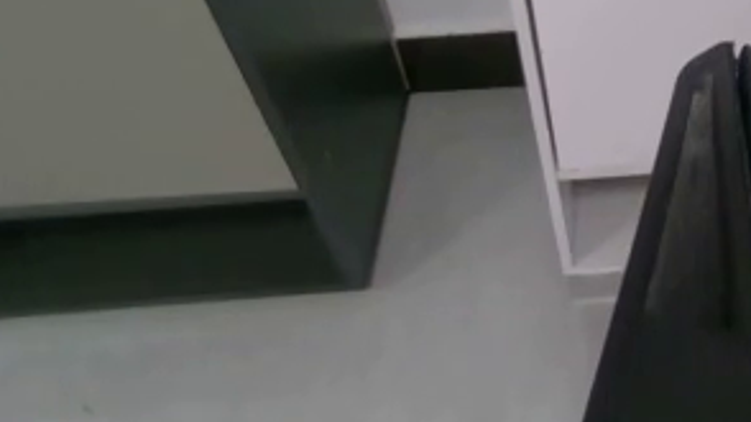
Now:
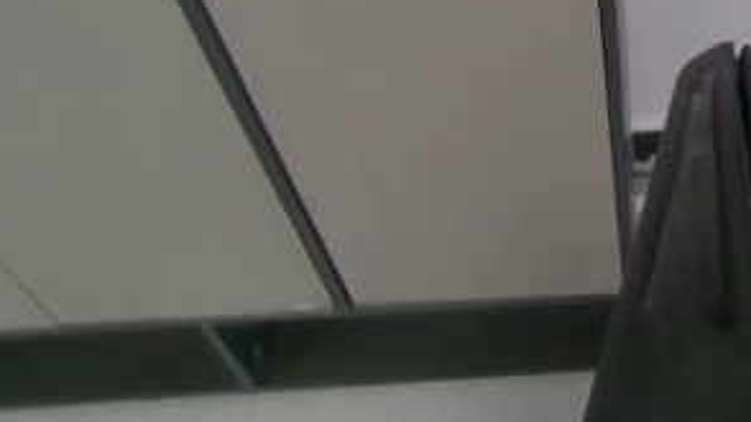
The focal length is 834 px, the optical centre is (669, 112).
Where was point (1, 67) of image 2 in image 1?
out of view
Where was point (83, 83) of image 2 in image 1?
out of view
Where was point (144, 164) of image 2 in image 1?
out of view
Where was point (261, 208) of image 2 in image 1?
out of view
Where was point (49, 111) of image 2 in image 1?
out of view
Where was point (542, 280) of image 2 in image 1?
[194, 174]
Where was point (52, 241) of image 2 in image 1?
out of view
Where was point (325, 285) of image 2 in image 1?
out of view
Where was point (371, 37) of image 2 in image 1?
out of view
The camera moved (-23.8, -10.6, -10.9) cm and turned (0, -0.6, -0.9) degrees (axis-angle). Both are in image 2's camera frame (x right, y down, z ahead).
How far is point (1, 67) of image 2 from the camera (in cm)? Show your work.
Match in image 1: out of view, so can't triangulate
Depth ≈ 53.2 cm
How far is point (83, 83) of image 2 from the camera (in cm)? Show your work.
Match in image 1: out of view, so can't triangulate
Depth ≈ 54.6 cm
